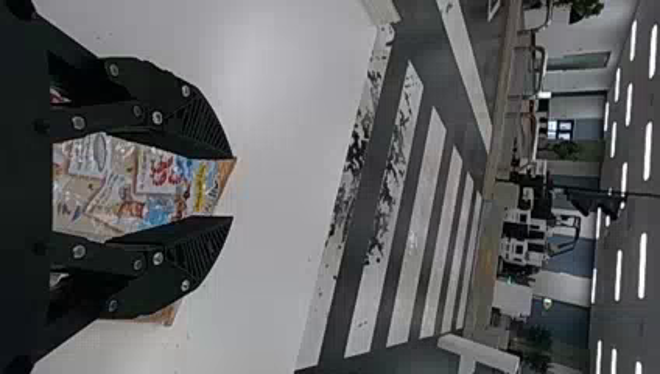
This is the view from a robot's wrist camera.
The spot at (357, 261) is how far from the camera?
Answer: 225.6 centimetres
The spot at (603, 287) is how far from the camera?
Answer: 983.0 centimetres
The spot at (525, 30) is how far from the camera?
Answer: 707.3 centimetres
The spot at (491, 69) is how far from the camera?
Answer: 564.7 centimetres
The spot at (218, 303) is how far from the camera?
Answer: 38.3 centimetres
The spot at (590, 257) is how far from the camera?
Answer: 1157.0 centimetres
